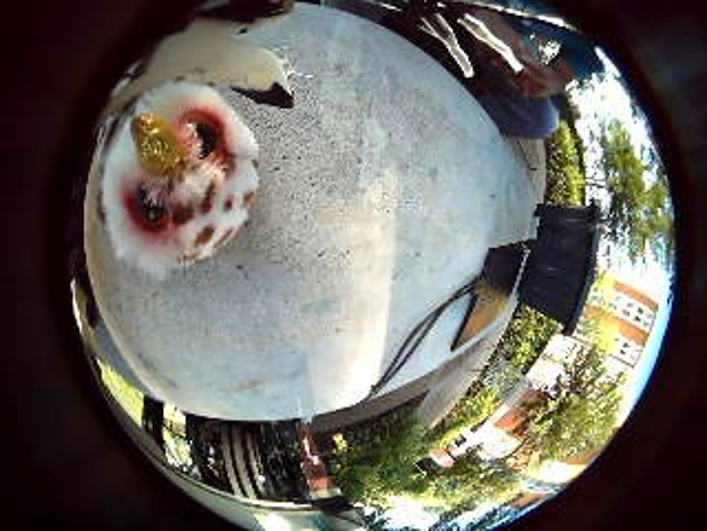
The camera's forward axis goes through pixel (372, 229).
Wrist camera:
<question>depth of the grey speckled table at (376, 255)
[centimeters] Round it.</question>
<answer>Somewhere near 16 cm.</answer>
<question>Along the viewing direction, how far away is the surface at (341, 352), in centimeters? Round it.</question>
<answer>17 cm from the camera.</answer>
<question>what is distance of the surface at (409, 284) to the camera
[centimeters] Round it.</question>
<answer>Roughly 19 cm.</answer>
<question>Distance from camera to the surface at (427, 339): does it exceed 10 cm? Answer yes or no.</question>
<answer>yes</answer>
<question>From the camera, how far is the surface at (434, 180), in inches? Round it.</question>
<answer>7 in from the camera.</answer>
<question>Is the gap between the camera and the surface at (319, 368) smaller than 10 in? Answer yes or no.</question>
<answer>yes</answer>
